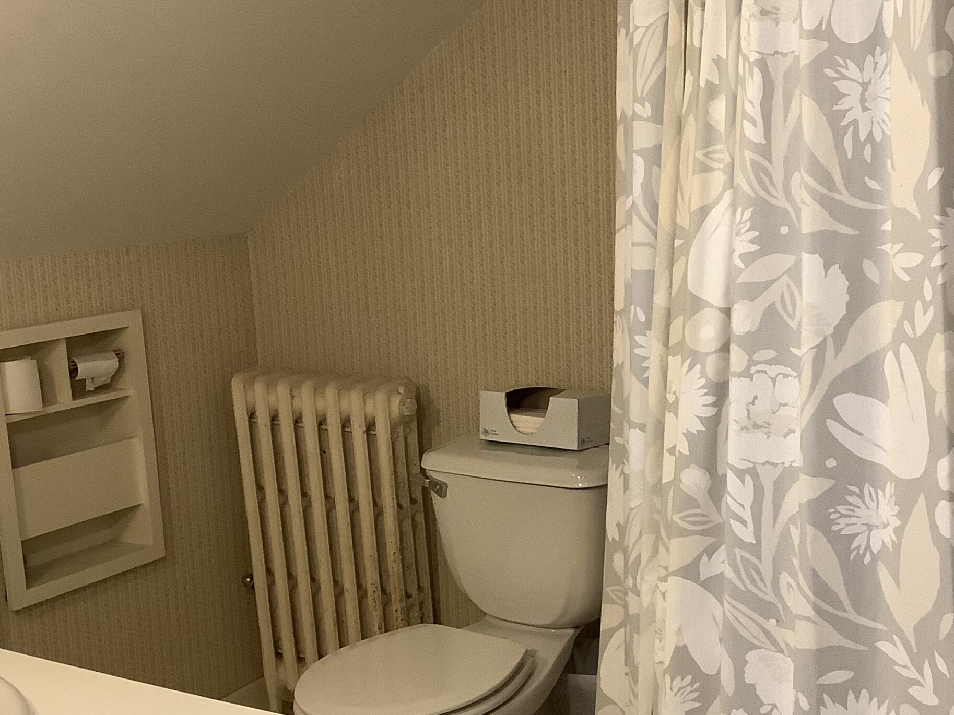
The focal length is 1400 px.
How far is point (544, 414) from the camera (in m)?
2.719
